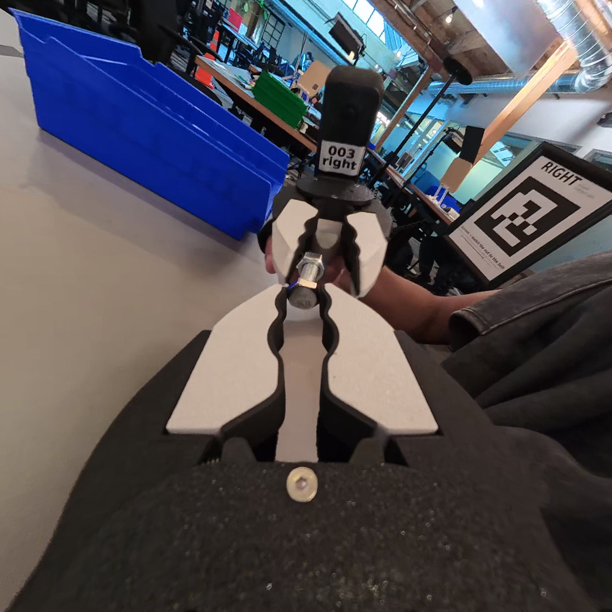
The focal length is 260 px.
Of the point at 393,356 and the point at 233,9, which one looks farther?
the point at 233,9

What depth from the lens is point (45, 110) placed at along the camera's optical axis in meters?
0.295

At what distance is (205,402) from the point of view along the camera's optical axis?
0.068m

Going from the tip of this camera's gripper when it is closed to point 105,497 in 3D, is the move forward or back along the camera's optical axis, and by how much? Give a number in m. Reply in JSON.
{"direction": "back", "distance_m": 0.093}

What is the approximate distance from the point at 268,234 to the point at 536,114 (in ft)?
20.569

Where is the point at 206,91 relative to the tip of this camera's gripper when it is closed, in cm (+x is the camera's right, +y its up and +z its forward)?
(-74.4, 159.6, 178.3)

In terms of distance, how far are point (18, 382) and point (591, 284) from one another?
52.8 centimetres

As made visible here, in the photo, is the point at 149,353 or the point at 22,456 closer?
the point at 22,456

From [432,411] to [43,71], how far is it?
45.7 centimetres

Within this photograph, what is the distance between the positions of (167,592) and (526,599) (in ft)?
0.170

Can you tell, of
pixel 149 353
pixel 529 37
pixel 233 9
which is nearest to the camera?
pixel 149 353

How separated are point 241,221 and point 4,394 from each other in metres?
0.285

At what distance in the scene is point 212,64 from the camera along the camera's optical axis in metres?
1.350

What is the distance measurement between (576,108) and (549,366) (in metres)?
5.816

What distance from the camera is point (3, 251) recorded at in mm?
196

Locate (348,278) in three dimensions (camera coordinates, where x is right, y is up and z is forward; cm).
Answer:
(5.0, 3.2, 30.1)

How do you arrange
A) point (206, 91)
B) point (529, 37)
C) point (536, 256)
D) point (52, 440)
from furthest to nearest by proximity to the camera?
point (529, 37) > point (206, 91) > point (536, 256) > point (52, 440)

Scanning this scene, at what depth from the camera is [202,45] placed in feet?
5.907

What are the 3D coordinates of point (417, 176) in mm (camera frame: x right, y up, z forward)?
(1306, 1511, 3001)

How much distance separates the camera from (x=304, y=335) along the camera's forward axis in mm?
326

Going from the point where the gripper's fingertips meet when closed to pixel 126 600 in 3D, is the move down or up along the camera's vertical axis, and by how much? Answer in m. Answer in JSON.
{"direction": "down", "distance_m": 0.052}

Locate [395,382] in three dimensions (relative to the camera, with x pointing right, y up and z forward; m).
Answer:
(0.026, -0.022, 0.074)

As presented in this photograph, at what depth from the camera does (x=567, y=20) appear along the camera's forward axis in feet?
8.164

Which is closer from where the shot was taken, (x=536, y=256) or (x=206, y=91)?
(x=536, y=256)

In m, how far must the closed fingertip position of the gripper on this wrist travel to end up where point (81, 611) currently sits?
0.123

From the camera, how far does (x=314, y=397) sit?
10.56 inches

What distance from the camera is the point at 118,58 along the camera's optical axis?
14.84 inches
